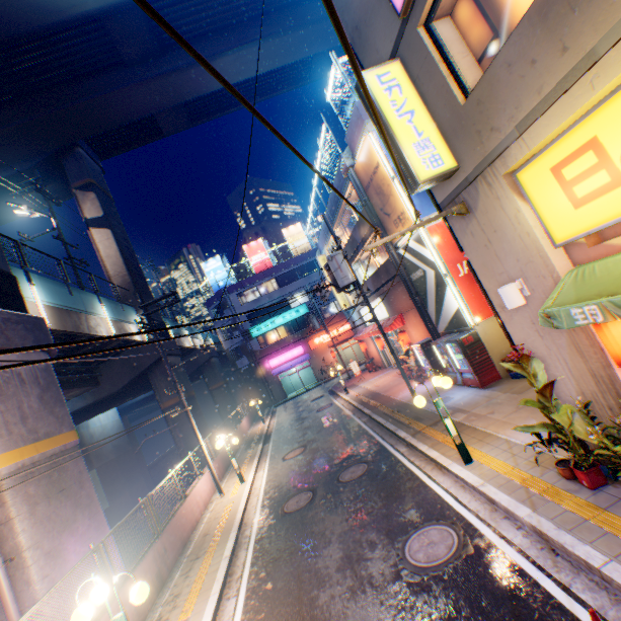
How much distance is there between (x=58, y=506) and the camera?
874cm

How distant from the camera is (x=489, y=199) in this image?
580 centimetres

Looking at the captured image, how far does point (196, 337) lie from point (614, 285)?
115 ft

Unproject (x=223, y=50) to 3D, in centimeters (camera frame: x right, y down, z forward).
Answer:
(-582, -1733, 2155)

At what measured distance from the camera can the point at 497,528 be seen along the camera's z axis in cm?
592

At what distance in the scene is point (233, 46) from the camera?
21652mm

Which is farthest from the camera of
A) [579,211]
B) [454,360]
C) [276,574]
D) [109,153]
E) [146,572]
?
[109,153]

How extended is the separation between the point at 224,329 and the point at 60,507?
3428 cm

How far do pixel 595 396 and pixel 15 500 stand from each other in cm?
1256

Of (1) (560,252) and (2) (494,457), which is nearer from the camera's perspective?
(1) (560,252)

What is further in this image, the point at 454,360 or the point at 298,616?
the point at 454,360

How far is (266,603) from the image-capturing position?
675 cm

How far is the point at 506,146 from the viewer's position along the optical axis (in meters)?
5.07

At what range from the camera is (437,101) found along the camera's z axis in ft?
19.6

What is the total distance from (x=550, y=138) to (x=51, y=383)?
14.0m

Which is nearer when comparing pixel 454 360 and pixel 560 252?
pixel 560 252

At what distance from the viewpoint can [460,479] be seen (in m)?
7.74

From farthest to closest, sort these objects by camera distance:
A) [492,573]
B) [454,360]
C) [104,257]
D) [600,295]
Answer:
[104,257] → [454,360] → [492,573] → [600,295]

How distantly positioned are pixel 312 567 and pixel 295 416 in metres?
19.0

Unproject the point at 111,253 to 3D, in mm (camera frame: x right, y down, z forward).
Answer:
(-13933, -3961, 22522)

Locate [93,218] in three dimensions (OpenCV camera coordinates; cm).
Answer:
(-1541, -653, 2280)

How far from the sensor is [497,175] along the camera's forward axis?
5.43 meters

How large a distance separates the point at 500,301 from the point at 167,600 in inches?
422
